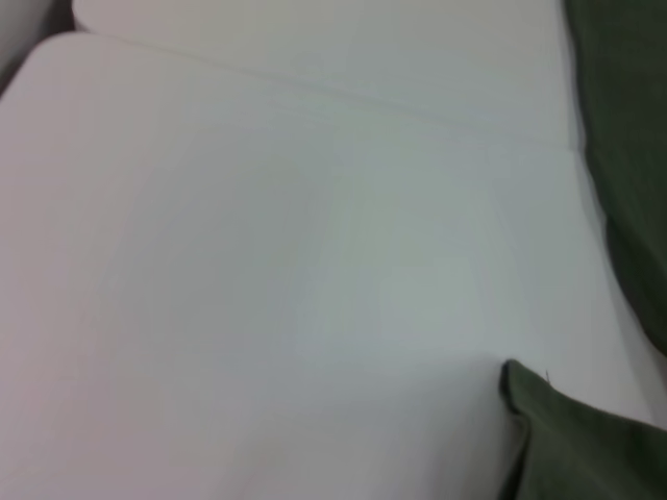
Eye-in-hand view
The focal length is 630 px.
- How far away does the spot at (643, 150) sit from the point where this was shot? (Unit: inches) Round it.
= 15
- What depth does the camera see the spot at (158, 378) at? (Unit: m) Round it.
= 0.25
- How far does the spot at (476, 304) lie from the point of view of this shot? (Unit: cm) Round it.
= 30
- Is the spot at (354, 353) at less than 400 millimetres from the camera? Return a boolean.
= True
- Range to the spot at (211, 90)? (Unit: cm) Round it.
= 35
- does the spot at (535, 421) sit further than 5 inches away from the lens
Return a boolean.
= True
